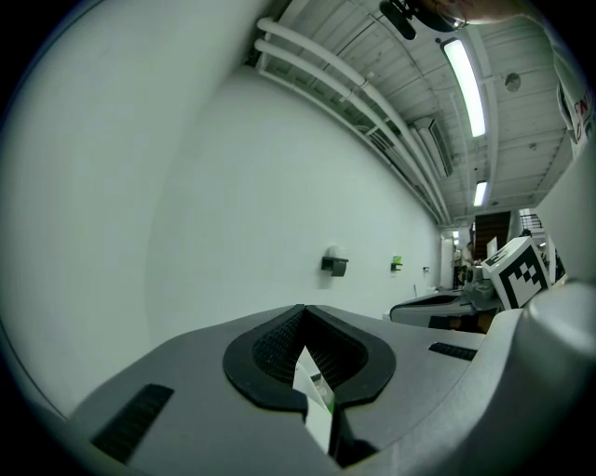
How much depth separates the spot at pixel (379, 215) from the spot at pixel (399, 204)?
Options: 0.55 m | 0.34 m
0.34 m
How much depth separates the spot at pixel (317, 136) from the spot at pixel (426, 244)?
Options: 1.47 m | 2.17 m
1.47 m
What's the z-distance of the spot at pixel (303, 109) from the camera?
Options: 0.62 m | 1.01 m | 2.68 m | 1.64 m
1.01 m
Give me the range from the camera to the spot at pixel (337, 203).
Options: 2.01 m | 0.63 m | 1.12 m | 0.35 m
1.12 m
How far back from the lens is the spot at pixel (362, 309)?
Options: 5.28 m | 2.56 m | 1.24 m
1.24 m
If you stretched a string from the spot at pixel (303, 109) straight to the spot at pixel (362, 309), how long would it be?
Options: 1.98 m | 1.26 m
1.98 m
